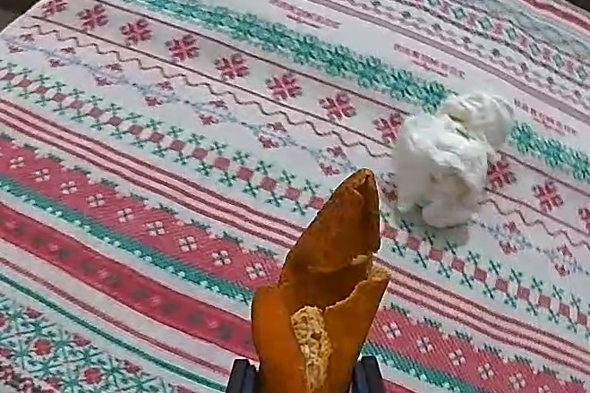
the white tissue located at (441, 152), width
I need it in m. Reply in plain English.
To grasp the white tissue located at (441, 152), the gripper must open about 0.041 meters.
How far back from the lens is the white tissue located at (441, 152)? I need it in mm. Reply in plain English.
The white tissue located at (441, 152) has a depth from the camera of 221 millimeters.
